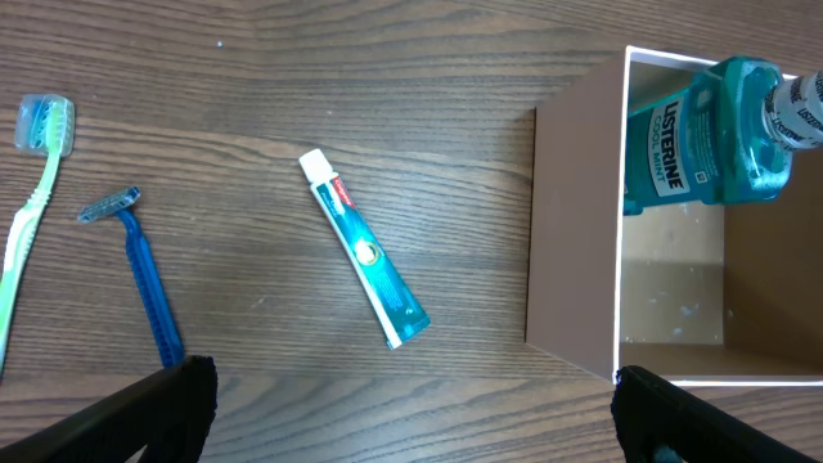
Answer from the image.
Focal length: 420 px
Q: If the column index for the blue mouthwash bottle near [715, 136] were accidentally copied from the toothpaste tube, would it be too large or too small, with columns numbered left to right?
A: too small
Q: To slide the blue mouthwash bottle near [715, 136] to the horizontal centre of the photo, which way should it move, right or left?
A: left
